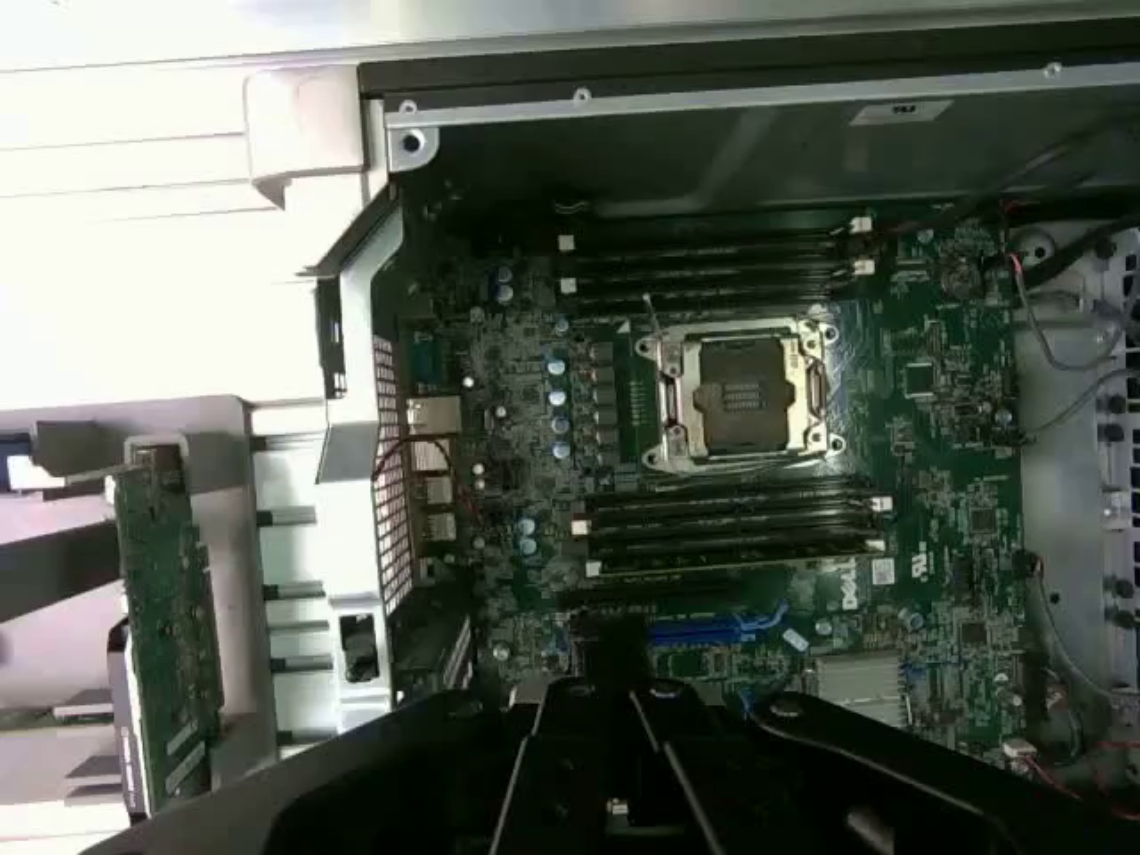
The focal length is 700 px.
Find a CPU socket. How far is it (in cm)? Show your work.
Location: (741, 383)
Edge pixels: (659, 400), (825, 390)
Size in the image = √((825 − 659)² + (400 − 390)²) = 166 px
True size ≈ 8.3 cm
Depth = focal length × true size ÷ size in the image = 700 × 8.3 ÷ 166 = 35.0 cm
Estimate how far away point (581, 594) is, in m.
0.351
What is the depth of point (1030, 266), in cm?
36.7
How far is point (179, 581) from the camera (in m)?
0.319
